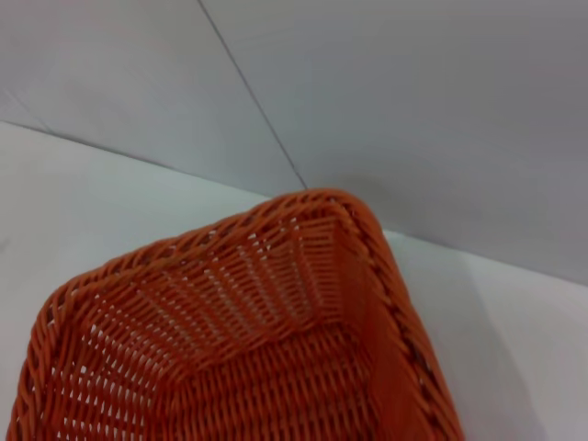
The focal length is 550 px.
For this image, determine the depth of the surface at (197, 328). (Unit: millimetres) 346 millimetres.
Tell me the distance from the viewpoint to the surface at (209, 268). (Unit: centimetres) 31.5 centimetres.
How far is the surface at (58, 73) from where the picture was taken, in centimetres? 49.5 centimetres.
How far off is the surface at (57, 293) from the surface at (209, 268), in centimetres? 9.0 centimetres.
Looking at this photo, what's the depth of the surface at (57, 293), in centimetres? 32.3 centimetres.
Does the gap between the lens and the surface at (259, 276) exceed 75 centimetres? No.
